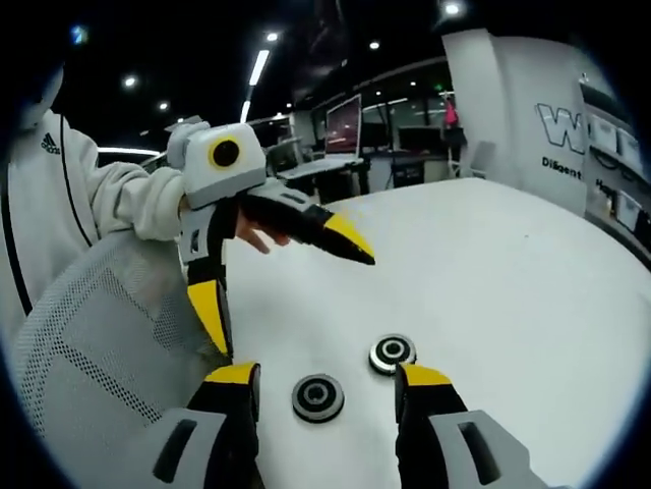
Prompt: Of the two, the surface at x=447, y=163 and the surface at x=478, y=271, which is closest to the camera?
Response: The surface at x=478, y=271.

Prompt: Of the surface at x=478, y=400 and the surface at x=164, y=138, is the latter farther from the camera?
Response: Yes.

Prompt: Give me the depth of the surface at x=425, y=176.
Response: ~207.6 centimetres.

Prompt: How far is the surface at x=453, y=302 from where the picture was taken?
Response: ~23.1 centimetres.

Prompt: From where this photo was taken, how far away is the surface at x=275, y=307?
Response: ~27.3 centimetres.

